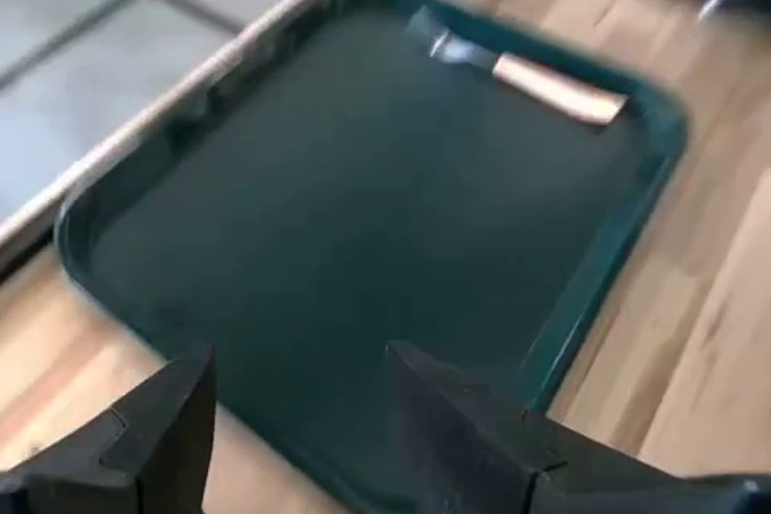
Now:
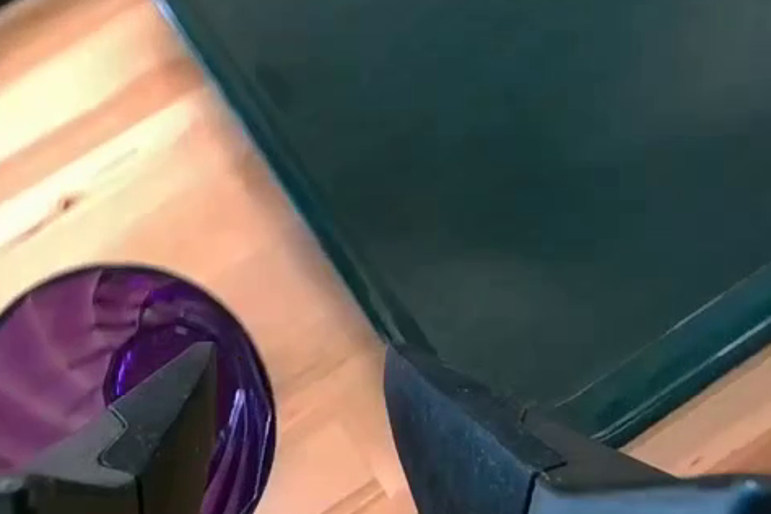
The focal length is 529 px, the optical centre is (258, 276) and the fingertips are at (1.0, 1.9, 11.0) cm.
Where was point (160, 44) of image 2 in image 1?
[81, 316]
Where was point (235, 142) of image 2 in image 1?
[153, 364]
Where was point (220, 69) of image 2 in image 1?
[128, 317]
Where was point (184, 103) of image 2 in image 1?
[109, 348]
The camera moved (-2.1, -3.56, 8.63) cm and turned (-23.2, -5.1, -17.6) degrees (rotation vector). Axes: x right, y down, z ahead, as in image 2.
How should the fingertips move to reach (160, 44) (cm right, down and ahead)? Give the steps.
Match in image 1: (81, 316)
Lens distortion: small
Corrected for the turn = (81, 316) rotated by (23.2, 5.1, 17.6) degrees = (151, 48)
Shift in x = 151 - 160 = -9 px, too small to triangulate
Depth by eye ~ 27.8 cm
Right of the camera = (x - centre x) * depth / focal length = (160 - 258) * 27.8 / 529 = -5.2 cm
Down from the camera = (y - centre y) * depth / focal length = (44 - 276) * 27.8 / 529 = -12.2 cm
From the fingertips = (right, down, depth) - fingertips = (-5.2, -12.2, 27.8) - (1.0, 1.9, 11.0) = (-6.2, -14.1, 16.8) cm
Between the fingers? no
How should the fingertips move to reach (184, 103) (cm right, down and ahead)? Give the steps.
Match in image 1: (109, 348)
Lens distortion: small, but the parallax is too slight for a reliable depth
Depth by eye ~ 27.4 cm
Right of the camera = (x - centre x) * depth / focal length = (184 - 258) * 27.4 / 529 = -3.8 cm
Down from the camera = (y - centre y) * depth / focal length = (103 - 276) * 27.4 / 529 = -9.0 cm
From the fingertips = (right, down, depth) - fingertips = (-3.8, -9.0, 27.4) - (1.0, 1.9, 11.0) = (-4.8, -10.9, 16.4) cm
Between the fingers? no
